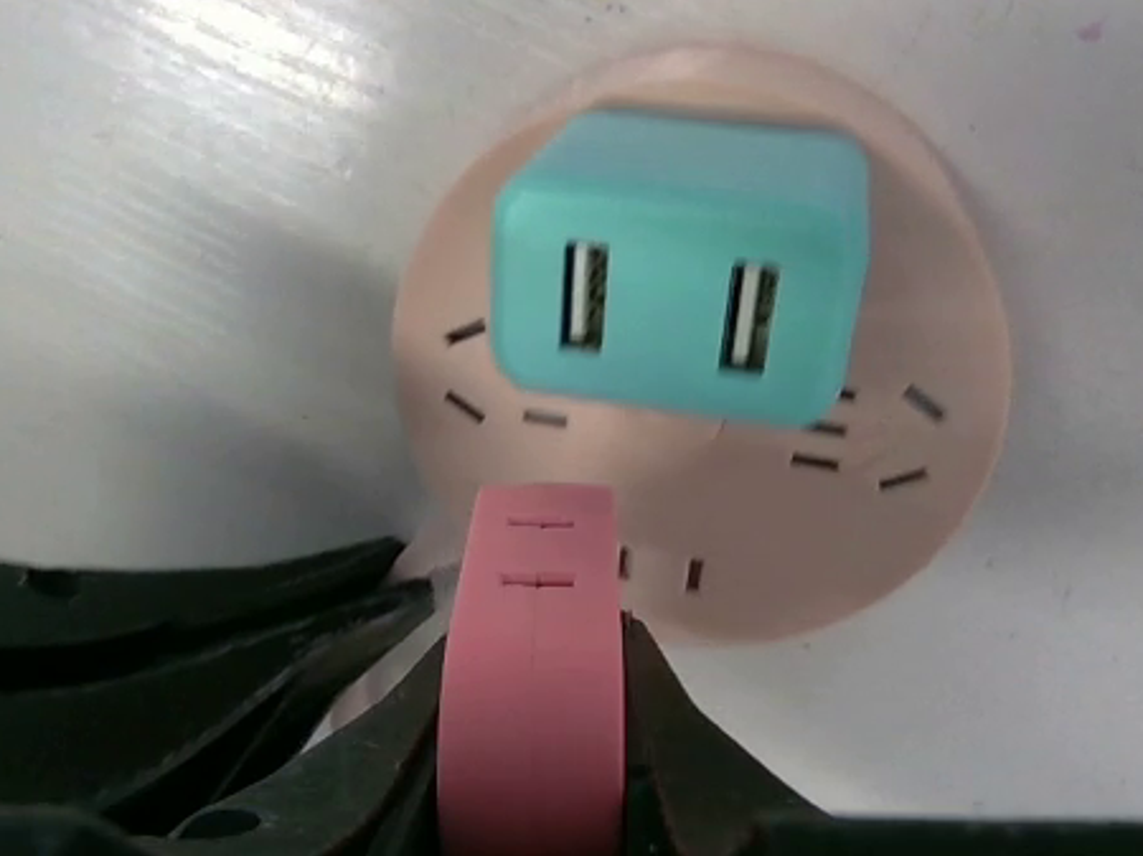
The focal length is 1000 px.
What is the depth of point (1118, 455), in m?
0.181
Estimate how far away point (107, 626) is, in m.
0.162
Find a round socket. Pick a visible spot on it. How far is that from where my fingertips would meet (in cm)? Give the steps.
Where the fingertips would meet: at (550, 640), depth ≈ 14.9 cm
Round socket: at (760, 532), depth ≈ 17.3 cm
Forward = object depth - fingertip depth = 17.3 - 14.9 = 2.4 cm
Right of the fingertips ≈ 3.5 cm
Down from the fingertips ≈ -1.6 cm
Straight-line distance = √(forward² + right² + down²) = √(2.4² + 3.5² + (-1.6)²) = 4.5 cm
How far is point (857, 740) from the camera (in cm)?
22.8
